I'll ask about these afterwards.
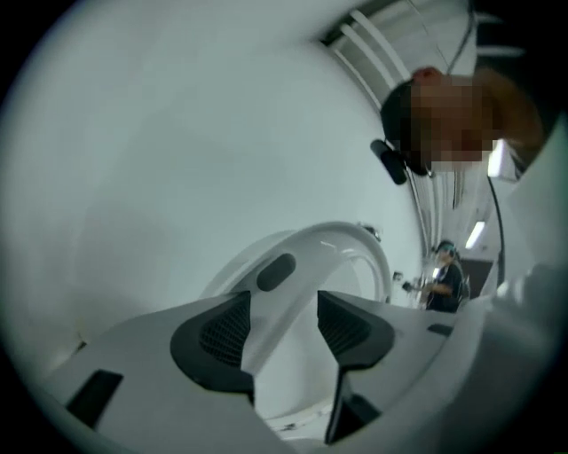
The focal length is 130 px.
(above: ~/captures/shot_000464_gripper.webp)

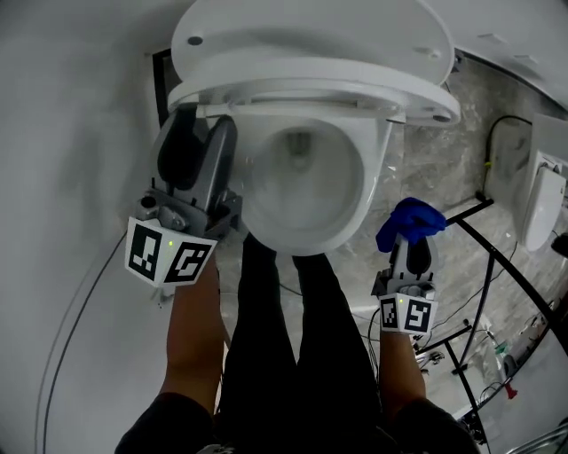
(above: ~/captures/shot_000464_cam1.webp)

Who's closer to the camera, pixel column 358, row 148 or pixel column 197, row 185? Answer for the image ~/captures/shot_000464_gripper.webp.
Pixel column 197, row 185.
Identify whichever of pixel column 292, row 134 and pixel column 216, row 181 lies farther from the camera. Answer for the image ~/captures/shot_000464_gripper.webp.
Pixel column 292, row 134.
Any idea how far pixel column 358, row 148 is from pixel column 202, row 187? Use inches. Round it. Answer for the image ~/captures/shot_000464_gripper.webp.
36 inches.
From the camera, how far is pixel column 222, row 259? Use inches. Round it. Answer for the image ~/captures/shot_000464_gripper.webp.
15 inches.
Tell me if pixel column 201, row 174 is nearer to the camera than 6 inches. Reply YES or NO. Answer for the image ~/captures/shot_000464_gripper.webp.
NO.
